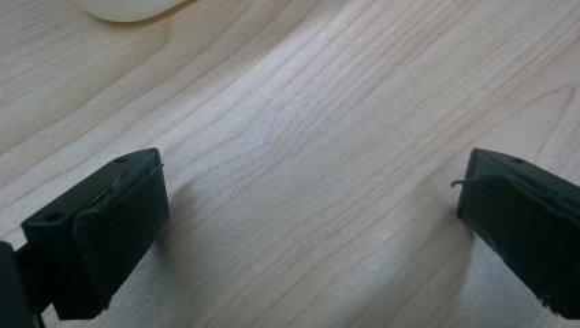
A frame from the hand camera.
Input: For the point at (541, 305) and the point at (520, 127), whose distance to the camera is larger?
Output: point at (520, 127)
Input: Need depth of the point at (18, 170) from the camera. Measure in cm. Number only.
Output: 10.2
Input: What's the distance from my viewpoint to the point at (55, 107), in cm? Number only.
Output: 11.1
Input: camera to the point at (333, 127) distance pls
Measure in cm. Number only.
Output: 10.8
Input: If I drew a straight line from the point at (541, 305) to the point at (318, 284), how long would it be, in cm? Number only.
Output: 6.5
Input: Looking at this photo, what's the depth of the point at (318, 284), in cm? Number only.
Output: 8.8
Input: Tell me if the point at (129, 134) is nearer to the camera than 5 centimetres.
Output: No
